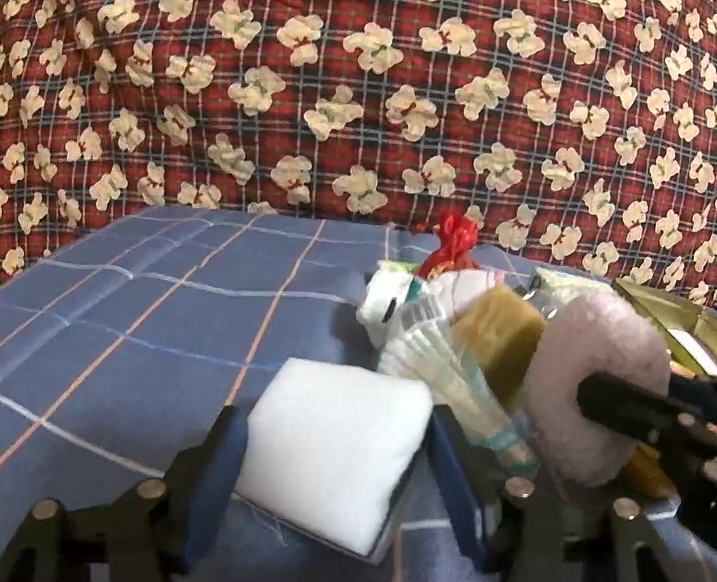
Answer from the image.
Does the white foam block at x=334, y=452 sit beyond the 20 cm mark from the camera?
no
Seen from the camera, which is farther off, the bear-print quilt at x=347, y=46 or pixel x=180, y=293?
the bear-print quilt at x=347, y=46
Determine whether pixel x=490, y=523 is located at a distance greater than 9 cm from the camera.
no
